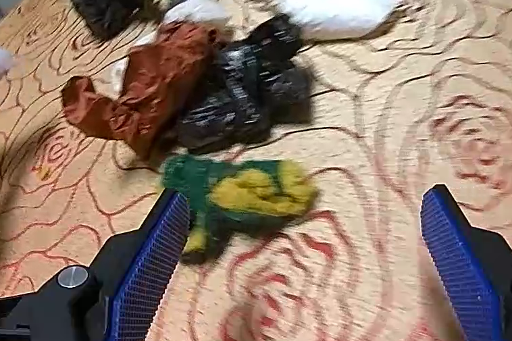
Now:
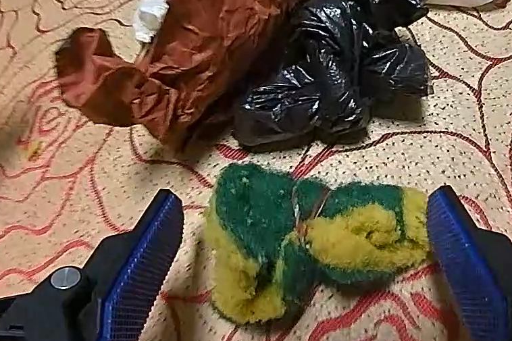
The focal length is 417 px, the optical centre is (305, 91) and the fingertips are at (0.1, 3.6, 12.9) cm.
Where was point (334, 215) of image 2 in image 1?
[227, 177]
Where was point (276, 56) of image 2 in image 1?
[204, 87]
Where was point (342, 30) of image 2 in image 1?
[240, 65]
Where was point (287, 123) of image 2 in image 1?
[210, 129]
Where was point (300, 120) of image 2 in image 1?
[219, 127]
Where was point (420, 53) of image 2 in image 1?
[304, 75]
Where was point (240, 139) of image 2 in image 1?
[185, 146]
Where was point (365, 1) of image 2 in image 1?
[260, 43]
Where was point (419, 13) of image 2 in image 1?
[294, 47]
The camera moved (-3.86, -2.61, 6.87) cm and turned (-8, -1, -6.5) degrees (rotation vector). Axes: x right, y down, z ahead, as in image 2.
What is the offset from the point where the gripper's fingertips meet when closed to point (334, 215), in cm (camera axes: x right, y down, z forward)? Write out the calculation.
Match in image 1: (227, 177)
Lens distortion: small
Without the rotation = (227, 177) rotated by (8, 1, 6.5) degrees = (230, 109)
Parallax in y = 109 - 215 = -106 px
Pixels from centre = 109 - 91 = 18 px
Depth = (focal length * move down - pixels from centre * move ahead) / parallax = (417 * (-2.61) - 18 * 6.87) / (-106) = (-1088.37 - 123.66) / (-106) = -1212.03 / (-106) = 11.4 cm
Right of the camera = (x - centre x) * depth / focal length = (334 - 305) * 11.4 / 417 = 0.8 cm
Down from the camera = (y - centre y) * depth / focal length = (215 - 91) * 11.4 / 417 = 3.4 cm
From the fingertips = (right, down, depth) - fingertips = (0.8, 3.4, 11.4) - (0.1, 3.6, 12.9) = (0.7, -0.2, -1.5) cm
Between the fingers? yes
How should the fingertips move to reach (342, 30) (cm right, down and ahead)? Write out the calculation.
Match in image 1: (240, 65)
Lens distortion: small
Without the rotation = (240, 65) rotated by (8, 1, 6.5) degrees = (253, -1)
Parallax in x = 253 - 342 = -89 px
Pixels from centre = 253 - 305 = -52 px
Depth = (focal length * move right - pixels from centre * move ahead) / parallax = (417 * (-3.86) - (-52) * 6.87) / (-89) = (-1609.62 - (-357.24)) / (-89) = -1252.38 / (-89) = 14.1 cm
Right of the camera = (x - centre x) * depth / focal length = (342 - 305) * 14.1 / 417 = 1.3 cm
Down from the camera = (y - centre y) * depth / focal length = (30 - 91) * 14.1 / 417 = -2.1 cm
From the fingertips = (right, down, depth) - fingertips = (1.3, -2.1, 14.1) - (0.1, 3.6, 12.9) = (1.2, -5.7, 1.2) cm
Between the fingers? no
